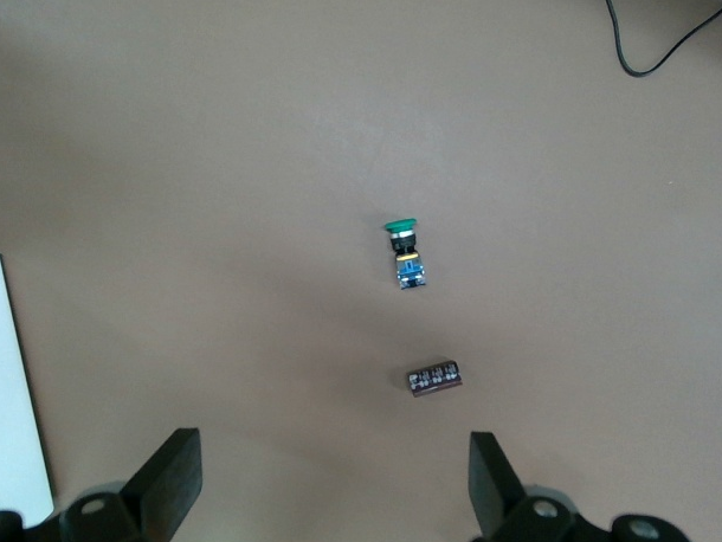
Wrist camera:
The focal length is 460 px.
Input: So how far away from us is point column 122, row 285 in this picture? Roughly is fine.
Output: 580 millimetres
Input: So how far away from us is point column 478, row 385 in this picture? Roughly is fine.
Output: 572 millimetres
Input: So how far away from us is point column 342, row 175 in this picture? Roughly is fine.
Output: 548 millimetres
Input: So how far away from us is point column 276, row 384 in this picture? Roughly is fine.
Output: 586 millimetres
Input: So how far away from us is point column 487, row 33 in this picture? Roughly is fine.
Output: 520 millimetres
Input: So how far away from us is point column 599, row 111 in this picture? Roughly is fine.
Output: 524 millimetres
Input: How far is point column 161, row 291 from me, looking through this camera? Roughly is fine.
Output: 578 millimetres
